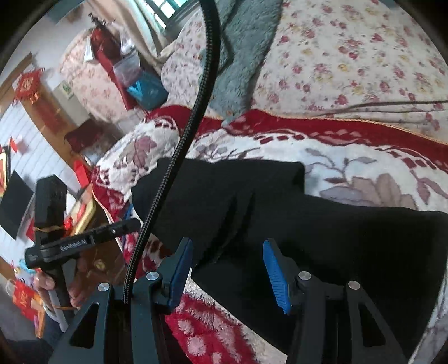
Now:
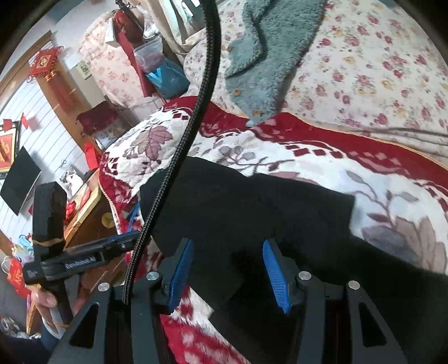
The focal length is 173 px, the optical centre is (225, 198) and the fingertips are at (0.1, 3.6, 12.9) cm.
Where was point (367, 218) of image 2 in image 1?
[324, 183]
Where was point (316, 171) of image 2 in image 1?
[278, 153]
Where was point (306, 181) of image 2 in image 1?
[267, 161]
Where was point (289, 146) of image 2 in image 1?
[256, 137]
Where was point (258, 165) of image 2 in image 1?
[229, 156]
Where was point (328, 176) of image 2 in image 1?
[288, 156]
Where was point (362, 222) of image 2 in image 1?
[319, 186]
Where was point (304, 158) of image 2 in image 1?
[268, 145]
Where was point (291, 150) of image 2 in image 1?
[258, 140]
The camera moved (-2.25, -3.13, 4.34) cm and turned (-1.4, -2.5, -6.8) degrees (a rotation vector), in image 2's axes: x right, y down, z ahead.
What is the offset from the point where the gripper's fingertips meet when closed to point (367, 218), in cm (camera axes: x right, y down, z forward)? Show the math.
Same point in image 1: (324, 183)
Lens distortion: too large to triangulate
Estimated depth ~ 14.3 cm
Right of the camera ~ 15.8 cm
Down from the camera ~ 2.2 cm
From the fingertips = (right, down, depth) - fingertips = (15.8, 2.2, 14.3) - (0.1, 3.6, 12.9) = (15.7, -1.4, 1.4) cm
If I closed now, would that point be between the fingertips? no
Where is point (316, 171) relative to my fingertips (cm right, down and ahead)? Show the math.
Same point in image 1: (278, 153)
Lens distortion: too large to triangulate
Estimated depth ~ 22.5 cm
Right of the camera ~ 13.3 cm
Down from the camera ~ -4.0 cm
From the fingertips = (right, down, depth) - fingertips = (13.3, -4.0, 22.5) - (0.1, 3.6, 12.9) = (13.2, -7.6, 9.6) cm
If I closed now, would that point be between the fingertips? no
